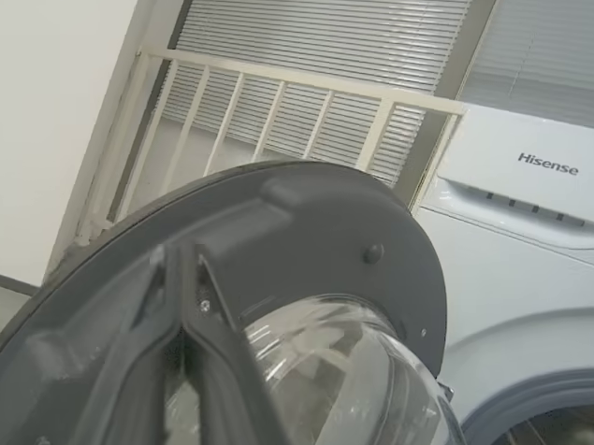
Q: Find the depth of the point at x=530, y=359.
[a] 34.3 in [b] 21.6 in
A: [b]
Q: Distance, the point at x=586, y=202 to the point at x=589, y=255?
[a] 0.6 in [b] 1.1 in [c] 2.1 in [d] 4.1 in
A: [c]
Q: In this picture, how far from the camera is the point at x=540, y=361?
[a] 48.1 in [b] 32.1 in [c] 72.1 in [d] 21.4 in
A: [d]
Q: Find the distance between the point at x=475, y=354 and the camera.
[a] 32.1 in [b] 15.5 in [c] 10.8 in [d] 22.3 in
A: [d]
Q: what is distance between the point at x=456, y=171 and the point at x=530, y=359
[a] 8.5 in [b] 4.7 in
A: [a]
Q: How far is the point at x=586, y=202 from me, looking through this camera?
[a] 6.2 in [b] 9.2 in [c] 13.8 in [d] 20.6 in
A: [d]
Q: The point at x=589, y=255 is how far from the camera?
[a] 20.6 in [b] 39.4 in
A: [a]
